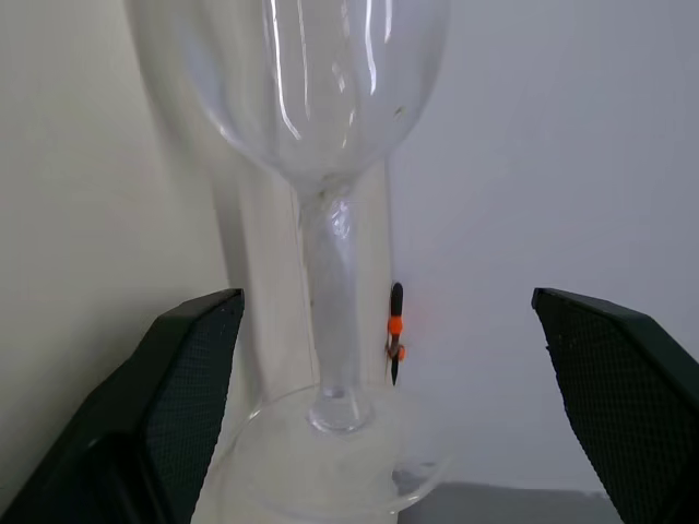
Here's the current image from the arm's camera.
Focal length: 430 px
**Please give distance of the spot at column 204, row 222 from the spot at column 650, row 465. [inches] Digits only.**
4.1

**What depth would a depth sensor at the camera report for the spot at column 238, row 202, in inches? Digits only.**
5.0

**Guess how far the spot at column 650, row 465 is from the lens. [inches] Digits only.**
2.5

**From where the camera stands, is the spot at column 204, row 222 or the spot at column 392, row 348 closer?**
spot at column 204, row 222

